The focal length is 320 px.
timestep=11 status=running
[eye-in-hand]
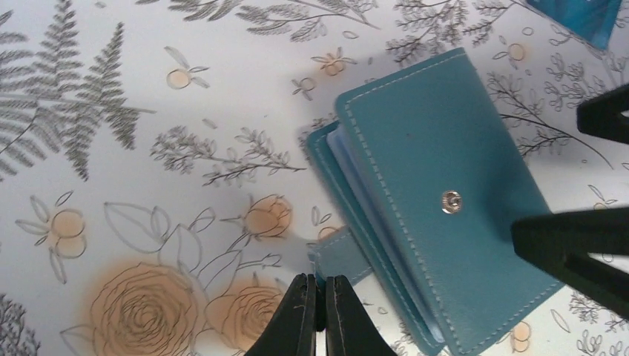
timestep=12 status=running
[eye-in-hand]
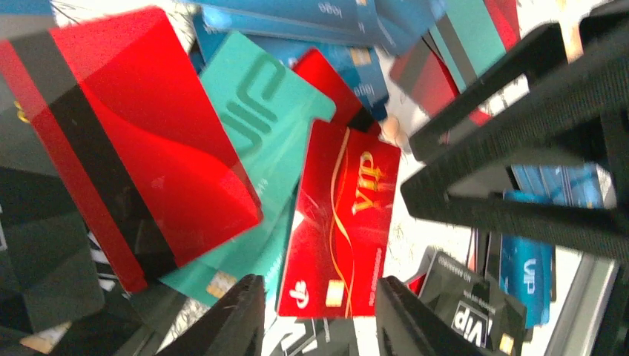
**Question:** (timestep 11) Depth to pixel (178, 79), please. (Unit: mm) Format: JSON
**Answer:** {"answer_mm": 127}

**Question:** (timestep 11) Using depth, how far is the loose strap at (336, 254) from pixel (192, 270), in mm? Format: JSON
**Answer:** {"answer_mm": 56}

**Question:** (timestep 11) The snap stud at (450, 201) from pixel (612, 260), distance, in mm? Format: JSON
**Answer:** {"answer_mm": 110}

